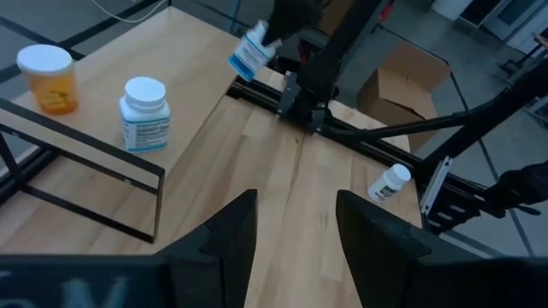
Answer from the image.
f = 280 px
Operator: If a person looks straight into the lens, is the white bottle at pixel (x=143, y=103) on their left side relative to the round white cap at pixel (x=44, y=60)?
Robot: yes
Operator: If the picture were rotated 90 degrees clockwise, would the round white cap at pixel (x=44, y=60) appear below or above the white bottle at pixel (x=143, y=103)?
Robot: above
